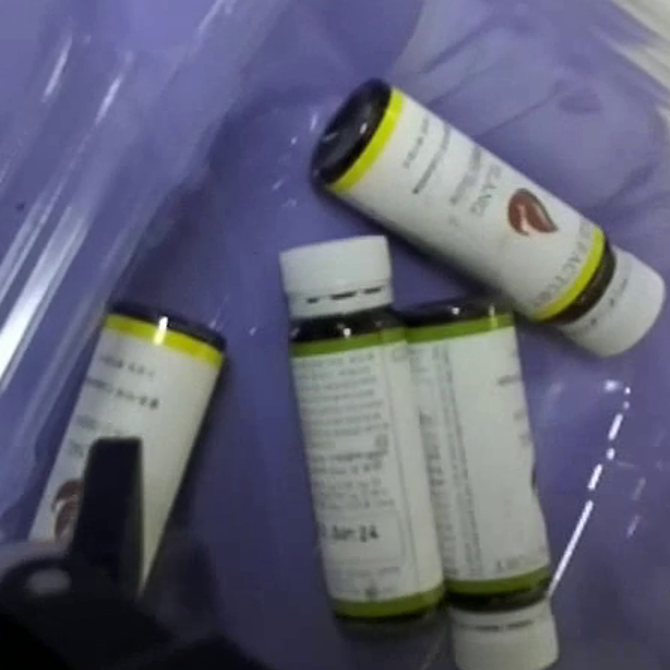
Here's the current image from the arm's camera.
Estimate the physical length of the slanted bottle seen at (469, 206) from the picture.
(1) 1 in (2) 3 in
(2)
Do you know how wide the slanted bottle seen at (469, 206) is?
(1) 1 in (2) 4 in (3) 2 in
(1)
how far away is the partly covered bottle seen at (134, 399) from the camera in this shot
(1) 5 in (2) 8 in
(2)
